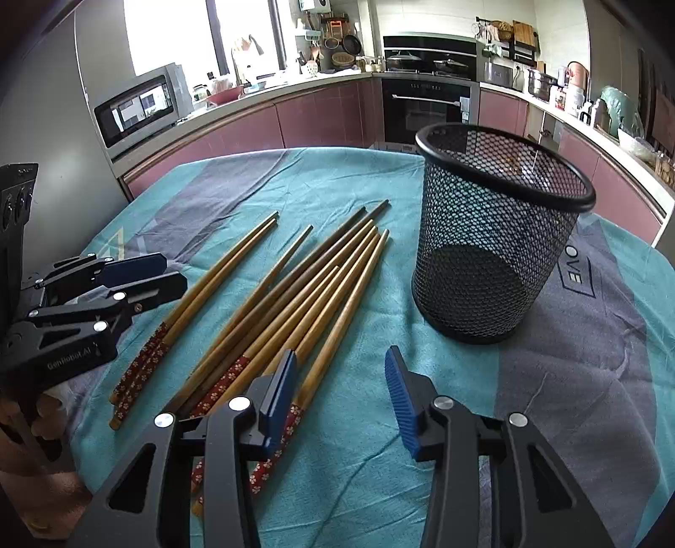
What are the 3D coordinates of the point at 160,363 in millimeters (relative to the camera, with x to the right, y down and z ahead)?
(-115, 46, 134)

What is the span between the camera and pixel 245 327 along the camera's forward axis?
0.454 ft

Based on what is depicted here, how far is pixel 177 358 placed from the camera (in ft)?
0.45

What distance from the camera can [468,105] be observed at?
142.3cm

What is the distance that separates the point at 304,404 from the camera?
0.11 m

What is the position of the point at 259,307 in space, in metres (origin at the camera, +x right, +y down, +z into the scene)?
(-0.046, 0.009, 0.146)

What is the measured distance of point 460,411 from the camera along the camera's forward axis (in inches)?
2.74

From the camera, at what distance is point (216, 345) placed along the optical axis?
13.4 cm

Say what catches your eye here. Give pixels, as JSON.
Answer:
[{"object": "empty mesh cup", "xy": [494, 236]}]

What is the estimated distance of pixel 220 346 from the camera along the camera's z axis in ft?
0.42

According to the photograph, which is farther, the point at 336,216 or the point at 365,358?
the point at 336,216

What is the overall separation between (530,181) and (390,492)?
0.17 meters

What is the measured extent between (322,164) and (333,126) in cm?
134.8

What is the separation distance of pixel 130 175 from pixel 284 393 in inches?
27.42

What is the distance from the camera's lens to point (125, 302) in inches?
3.71

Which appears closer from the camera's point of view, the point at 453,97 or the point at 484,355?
the point at 484,355

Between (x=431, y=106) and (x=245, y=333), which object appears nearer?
(x=245, y=333)

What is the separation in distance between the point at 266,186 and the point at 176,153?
542 mm
